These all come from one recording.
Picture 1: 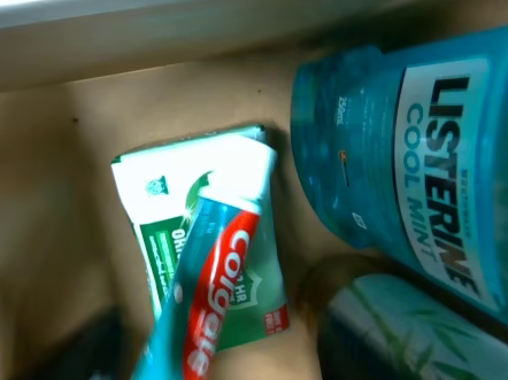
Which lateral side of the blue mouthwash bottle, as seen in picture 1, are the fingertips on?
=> left
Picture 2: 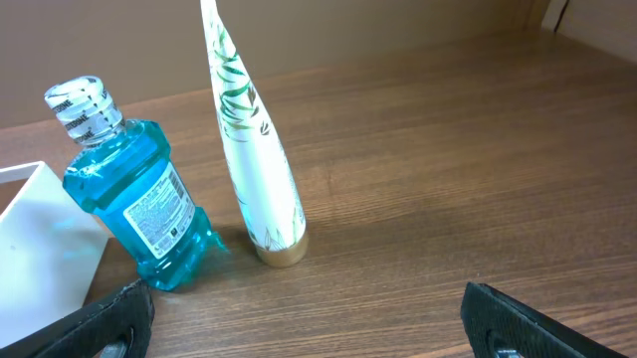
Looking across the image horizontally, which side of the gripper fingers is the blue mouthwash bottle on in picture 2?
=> left
